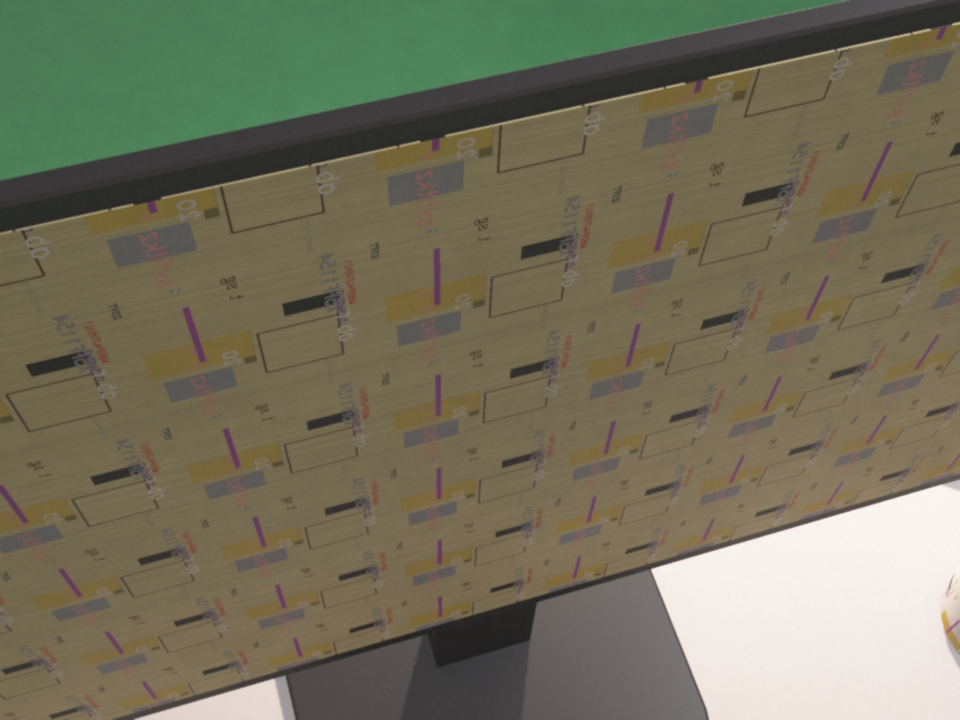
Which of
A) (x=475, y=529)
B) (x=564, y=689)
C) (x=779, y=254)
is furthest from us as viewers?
(x=564, y=689)

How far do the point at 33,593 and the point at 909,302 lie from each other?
33.1 cm

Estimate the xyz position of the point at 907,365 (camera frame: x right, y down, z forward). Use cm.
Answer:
(17.3, 0.2, 50.1)

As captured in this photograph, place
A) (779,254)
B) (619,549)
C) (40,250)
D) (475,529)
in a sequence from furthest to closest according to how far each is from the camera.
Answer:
(619,549) → (475,529) → (779,254) → (40,250)

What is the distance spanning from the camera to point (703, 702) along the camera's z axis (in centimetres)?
69.0

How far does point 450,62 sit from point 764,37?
1822 millimetres

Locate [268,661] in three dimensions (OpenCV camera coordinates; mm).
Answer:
(-98, 139, 570)

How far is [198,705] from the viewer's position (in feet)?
2.27

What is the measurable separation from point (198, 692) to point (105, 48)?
1710 mm

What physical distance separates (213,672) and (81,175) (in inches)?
13.42

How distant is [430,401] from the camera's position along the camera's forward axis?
1.328 ft

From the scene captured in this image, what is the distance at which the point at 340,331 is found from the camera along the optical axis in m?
0.35

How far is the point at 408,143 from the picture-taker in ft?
0.96

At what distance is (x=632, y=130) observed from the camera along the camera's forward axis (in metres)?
0.32

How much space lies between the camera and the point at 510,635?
2.246ft

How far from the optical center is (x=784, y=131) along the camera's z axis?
33.5cm

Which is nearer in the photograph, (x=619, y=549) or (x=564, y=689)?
(x=619, y=549)

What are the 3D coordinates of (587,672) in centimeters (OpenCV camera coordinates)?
(6.0, 17.6, 69.5)

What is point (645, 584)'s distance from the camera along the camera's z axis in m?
0.72

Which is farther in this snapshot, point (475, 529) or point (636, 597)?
point (636, 597)

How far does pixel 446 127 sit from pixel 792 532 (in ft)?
1.72
